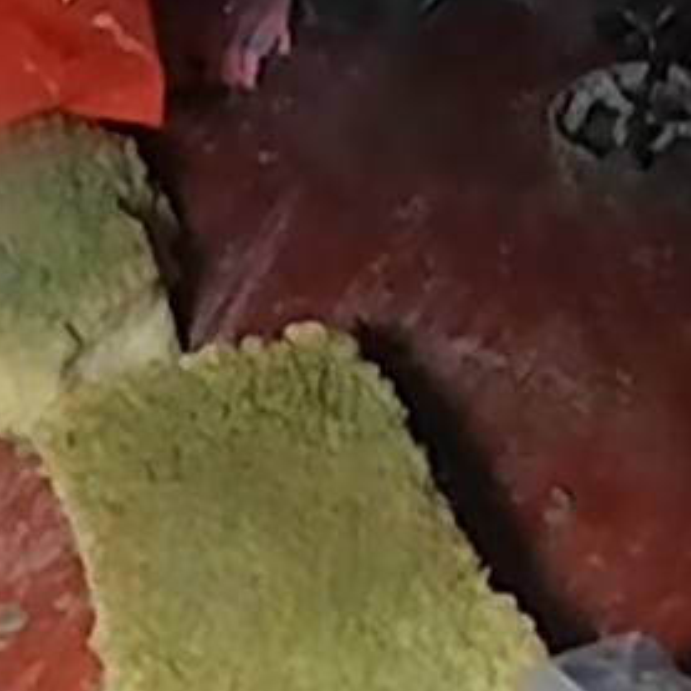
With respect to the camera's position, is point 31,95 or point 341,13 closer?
point 31,95

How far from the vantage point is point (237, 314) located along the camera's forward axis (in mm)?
534

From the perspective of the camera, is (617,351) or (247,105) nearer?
(617,351)

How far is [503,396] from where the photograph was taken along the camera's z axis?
1.625 feet

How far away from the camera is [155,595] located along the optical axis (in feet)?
1.281

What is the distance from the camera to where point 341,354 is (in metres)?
0.452

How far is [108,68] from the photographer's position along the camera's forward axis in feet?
1.689

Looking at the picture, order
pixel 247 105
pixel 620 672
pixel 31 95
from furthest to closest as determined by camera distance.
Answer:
pixel 247 105, pixel 31 95, pixel 620 672

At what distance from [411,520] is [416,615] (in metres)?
0.026

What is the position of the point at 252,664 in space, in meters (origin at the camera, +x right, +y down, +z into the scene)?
(-0.021, 0.072, 0.379)

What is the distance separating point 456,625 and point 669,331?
0.169 m

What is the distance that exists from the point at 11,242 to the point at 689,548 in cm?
21.0

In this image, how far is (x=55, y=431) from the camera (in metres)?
0.436

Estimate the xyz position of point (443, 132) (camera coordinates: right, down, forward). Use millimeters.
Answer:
(35, -75, 596)

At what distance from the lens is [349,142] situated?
1.950ft

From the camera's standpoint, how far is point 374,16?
63.6 centimetres

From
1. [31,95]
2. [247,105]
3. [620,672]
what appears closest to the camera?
[620,672]

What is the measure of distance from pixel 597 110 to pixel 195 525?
26.3 centimetres

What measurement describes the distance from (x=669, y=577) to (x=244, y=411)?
0.395 feet

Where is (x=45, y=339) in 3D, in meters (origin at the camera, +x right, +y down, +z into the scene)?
(-0.082, -0.002, 0.465)

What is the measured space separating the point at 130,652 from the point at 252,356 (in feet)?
0.329

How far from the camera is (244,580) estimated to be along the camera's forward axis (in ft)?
1.292
